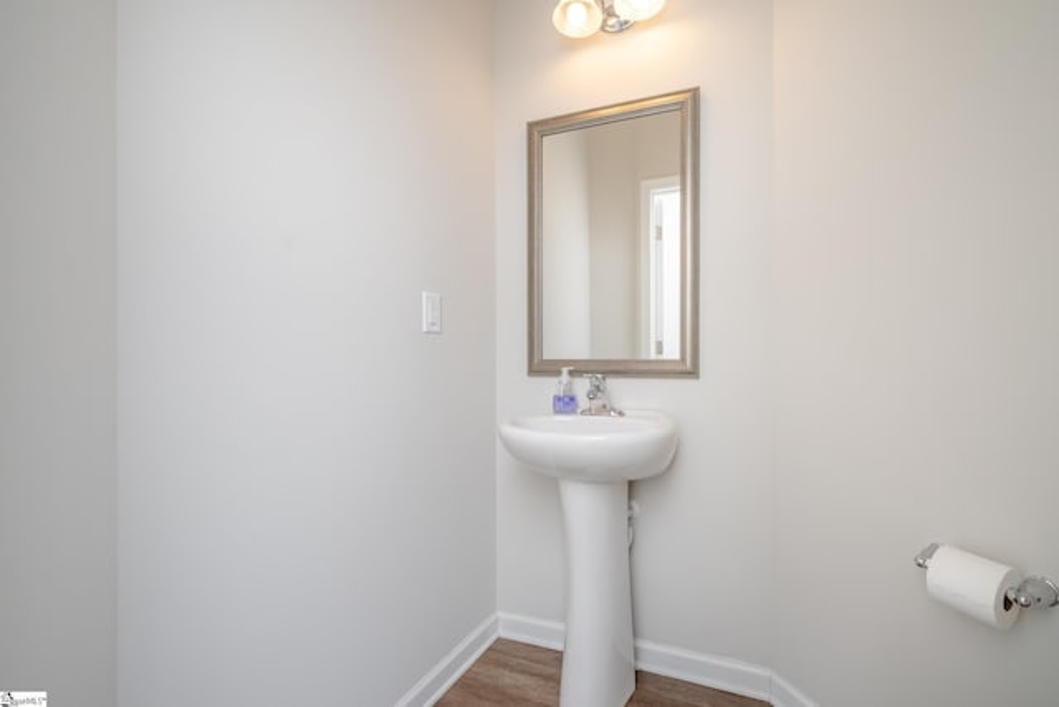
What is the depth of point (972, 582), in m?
0.769
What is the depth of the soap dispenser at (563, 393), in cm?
155.5
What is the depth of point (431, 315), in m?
1.378
